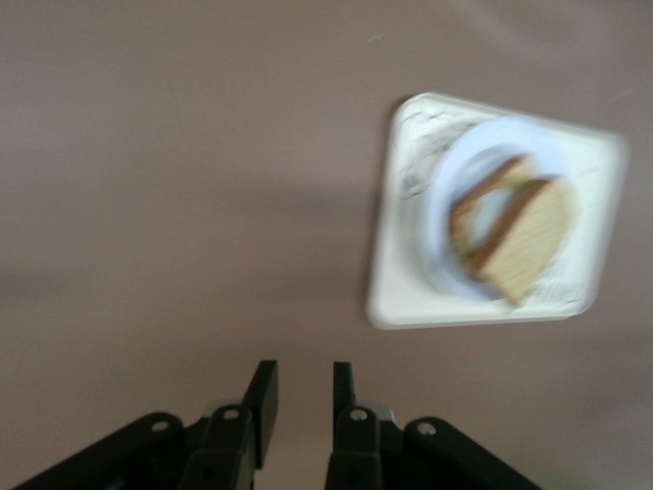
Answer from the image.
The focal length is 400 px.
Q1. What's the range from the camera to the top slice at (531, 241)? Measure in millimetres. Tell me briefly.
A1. Maybe 487 millimetres.

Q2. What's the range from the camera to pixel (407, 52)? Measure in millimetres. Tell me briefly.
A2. Maybe 425 millimetres.

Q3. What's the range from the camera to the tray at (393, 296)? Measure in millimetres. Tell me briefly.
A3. Maybe 479 millimetres.

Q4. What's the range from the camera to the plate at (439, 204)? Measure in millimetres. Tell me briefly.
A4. Maybe 479 millimetres.

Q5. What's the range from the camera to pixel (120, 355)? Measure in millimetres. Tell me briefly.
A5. Maybe 379 millimetres.

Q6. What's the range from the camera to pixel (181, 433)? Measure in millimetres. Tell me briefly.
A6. Maybe 112 millimetres.

